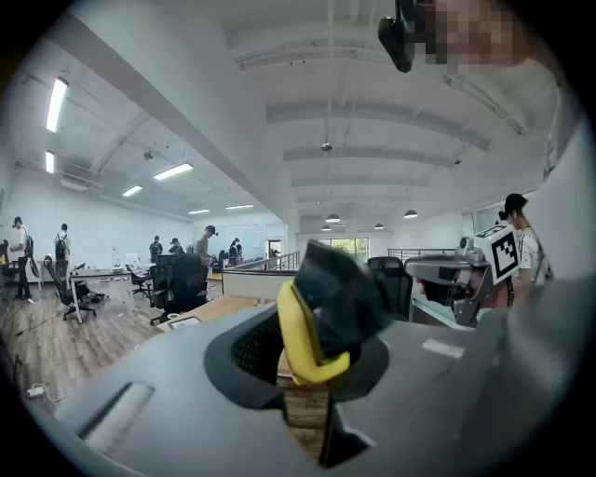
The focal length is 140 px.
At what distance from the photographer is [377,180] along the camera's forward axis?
4754 mm

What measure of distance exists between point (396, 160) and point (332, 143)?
2.264 meters

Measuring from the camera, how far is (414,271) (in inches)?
6.87

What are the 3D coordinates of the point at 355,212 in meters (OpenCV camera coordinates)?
(2.959, -1.144, 6.550)

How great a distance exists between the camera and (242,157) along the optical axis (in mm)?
1592

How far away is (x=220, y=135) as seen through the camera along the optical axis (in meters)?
1.097

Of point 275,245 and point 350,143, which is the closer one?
point 350,143

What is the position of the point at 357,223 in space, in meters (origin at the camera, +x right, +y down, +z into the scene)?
(3.018, -0.631, 6.490)

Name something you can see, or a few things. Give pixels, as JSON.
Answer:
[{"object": "knife", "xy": [311, 326]}]

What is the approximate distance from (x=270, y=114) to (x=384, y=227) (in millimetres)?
6782

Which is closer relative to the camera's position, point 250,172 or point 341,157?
point 250,172

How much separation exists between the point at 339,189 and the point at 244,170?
4.737m

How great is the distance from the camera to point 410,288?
998mm

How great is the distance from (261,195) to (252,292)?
1683mm

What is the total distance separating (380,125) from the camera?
2.419 meters

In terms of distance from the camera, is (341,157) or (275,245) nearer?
(341,157)

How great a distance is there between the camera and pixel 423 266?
165 millimetres

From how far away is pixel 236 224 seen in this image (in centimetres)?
616.8
